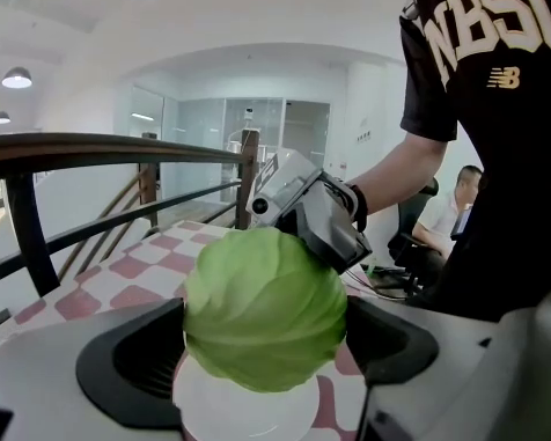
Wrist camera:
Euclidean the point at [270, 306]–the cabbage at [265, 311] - 0.3 cm
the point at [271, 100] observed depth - 304.3 cm
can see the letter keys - 0
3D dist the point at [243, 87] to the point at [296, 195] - 373.9 cm
